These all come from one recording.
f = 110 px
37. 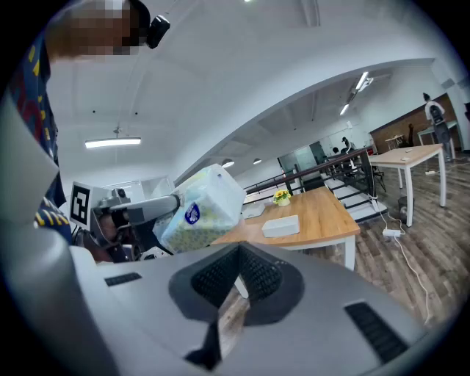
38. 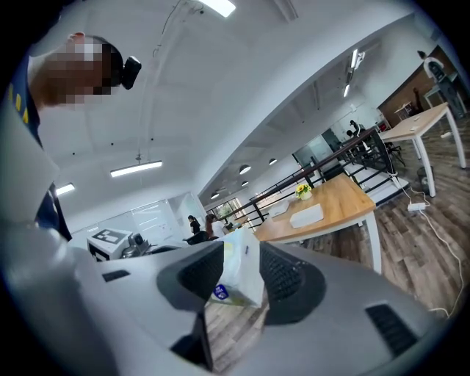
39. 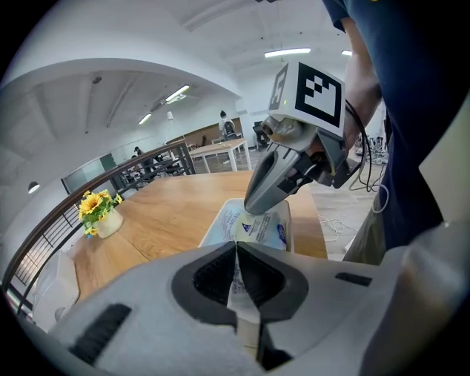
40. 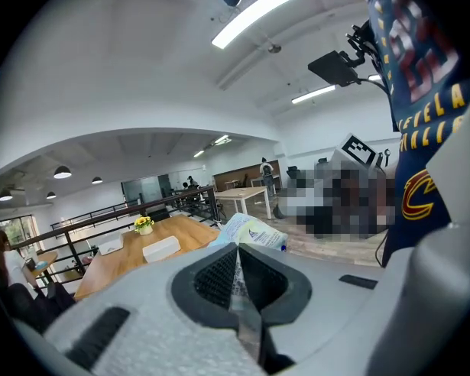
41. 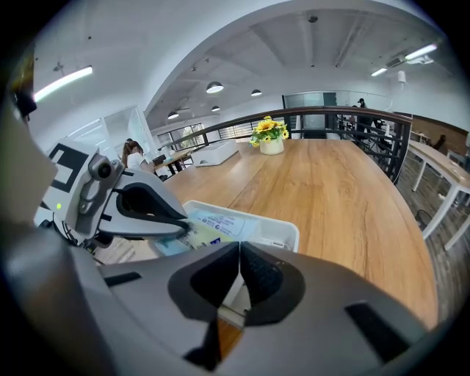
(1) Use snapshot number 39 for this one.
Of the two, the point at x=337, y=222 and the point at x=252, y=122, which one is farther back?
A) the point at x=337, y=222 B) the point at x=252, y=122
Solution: B) the point at x=252, y=122
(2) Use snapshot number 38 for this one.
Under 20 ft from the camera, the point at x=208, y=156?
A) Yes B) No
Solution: A) Yes
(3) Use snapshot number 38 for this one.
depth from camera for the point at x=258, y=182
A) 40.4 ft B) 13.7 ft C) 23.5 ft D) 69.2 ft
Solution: C) 23.5 ft
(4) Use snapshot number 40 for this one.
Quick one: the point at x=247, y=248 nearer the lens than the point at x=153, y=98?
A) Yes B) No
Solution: A) Yes
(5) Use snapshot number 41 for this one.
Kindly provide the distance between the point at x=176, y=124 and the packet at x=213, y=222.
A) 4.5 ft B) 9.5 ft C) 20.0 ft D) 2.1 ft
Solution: C) 20.0 ft
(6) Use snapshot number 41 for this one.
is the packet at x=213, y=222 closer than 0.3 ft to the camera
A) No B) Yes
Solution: A) No
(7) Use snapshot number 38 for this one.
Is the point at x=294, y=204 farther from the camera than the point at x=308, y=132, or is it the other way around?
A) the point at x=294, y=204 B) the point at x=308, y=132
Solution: B) the point at x=308, y=132
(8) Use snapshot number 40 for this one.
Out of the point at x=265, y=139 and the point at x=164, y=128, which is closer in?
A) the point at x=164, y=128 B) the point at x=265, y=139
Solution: A) the point at x=164, y=128
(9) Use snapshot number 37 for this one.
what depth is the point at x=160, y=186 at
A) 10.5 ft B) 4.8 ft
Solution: A) 10.5 ft
